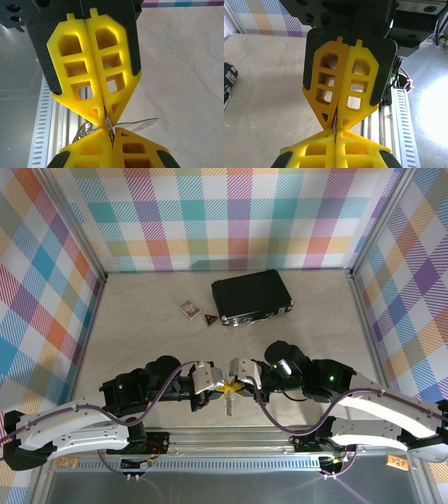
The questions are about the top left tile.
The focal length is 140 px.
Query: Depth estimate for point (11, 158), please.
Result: 12 inches or so.
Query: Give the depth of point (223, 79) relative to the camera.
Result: Approximately 17 inches.
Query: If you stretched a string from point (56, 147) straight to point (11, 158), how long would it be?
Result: Best guess: 4 inches.
